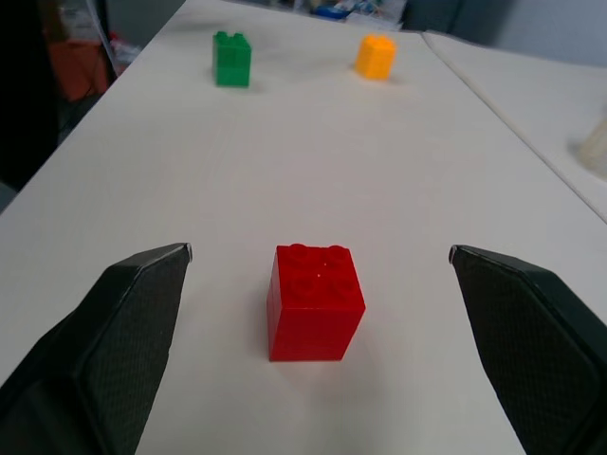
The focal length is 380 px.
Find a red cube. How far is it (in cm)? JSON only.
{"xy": [315, 301], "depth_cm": 13.3}
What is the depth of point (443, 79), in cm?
49.3
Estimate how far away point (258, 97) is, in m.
0.347
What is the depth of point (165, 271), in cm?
8.4
